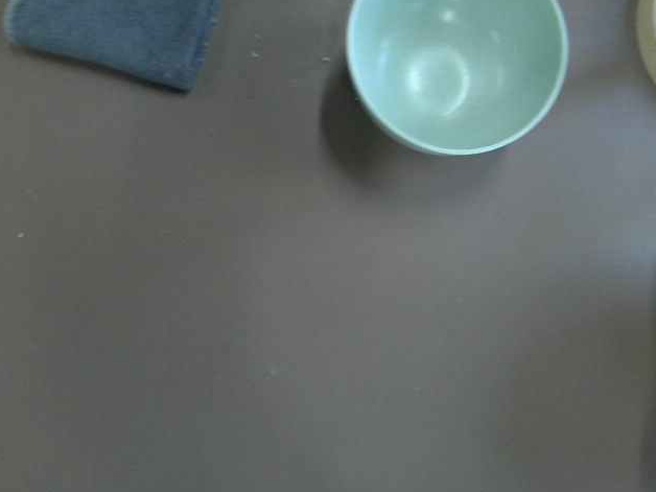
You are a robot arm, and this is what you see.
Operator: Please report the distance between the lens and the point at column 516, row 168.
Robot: approximately 34.4 cm
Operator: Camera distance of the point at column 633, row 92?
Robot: approximately 35.3 cm
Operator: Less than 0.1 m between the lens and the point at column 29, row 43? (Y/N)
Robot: N
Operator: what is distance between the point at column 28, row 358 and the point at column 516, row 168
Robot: approximately 35.6 cm
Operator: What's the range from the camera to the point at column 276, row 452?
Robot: approximately 32.5 cm
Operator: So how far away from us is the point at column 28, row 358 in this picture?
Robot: approximately 31.6 cm
